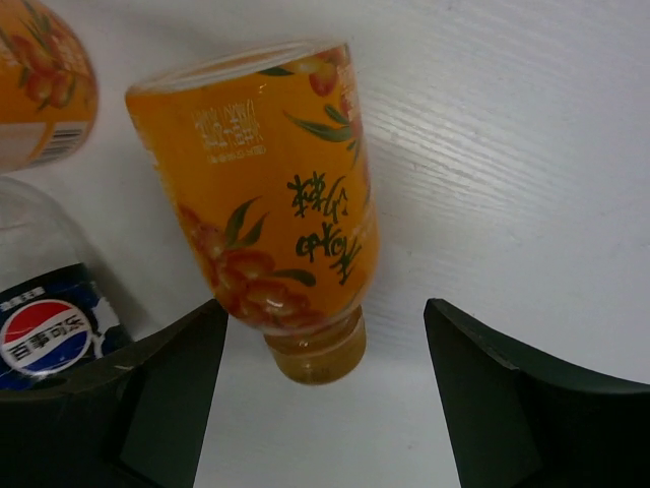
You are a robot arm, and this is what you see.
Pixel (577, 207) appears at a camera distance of 7 in.
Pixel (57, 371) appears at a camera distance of 5 in.
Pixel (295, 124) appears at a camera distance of 4 in.
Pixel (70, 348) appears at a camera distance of 6 in.
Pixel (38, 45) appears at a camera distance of 5 in.
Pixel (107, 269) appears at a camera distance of 7 in.
